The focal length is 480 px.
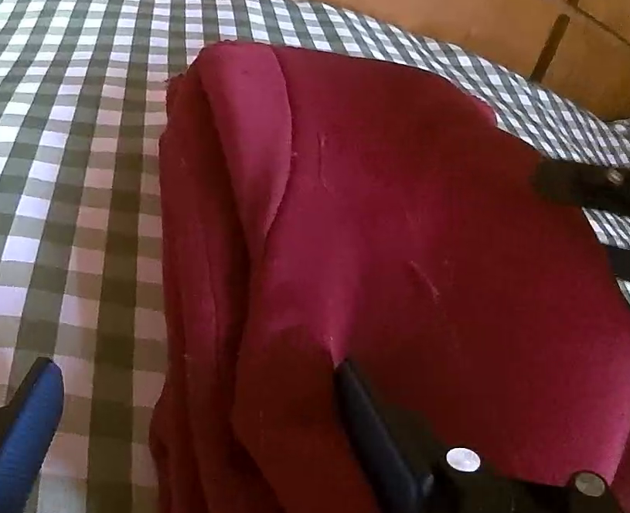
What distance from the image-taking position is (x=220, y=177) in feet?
0.545

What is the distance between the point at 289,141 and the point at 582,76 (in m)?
0.677

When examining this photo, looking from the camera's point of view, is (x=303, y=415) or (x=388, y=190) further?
(x=388, y=190)

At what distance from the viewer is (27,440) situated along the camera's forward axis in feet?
0.252

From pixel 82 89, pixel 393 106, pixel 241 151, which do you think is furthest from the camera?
pixel 82 89

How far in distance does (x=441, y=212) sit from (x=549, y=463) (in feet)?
0.321

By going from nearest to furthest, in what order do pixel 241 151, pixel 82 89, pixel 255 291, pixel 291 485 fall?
pixel 291 485, pixel 255 291, pixel 241 151, pixel 82 89

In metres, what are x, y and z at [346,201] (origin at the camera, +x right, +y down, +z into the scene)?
(0.011, -0.019, 0.166)

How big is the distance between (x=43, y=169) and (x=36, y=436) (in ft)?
0.543

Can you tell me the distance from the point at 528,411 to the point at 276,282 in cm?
8.4

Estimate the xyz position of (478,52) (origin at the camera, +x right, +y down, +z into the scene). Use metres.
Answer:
(0.232, -0.262, 0.572)

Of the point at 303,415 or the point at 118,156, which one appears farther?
the point at 118,156

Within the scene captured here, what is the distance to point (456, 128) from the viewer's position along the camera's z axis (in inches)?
8.16

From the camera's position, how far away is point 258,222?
0.148m

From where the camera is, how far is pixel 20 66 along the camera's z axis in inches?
10.22

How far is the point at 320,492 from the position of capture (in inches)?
3.56

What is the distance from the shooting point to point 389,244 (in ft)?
0.532

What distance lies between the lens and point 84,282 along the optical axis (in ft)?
0.559

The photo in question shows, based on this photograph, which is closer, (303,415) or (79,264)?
(303,415)

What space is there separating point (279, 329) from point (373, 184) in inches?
2.96

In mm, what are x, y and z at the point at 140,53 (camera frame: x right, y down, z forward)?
(-121, -149, 308)

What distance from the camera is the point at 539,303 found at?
0.498 feet

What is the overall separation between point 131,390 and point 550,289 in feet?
0.492
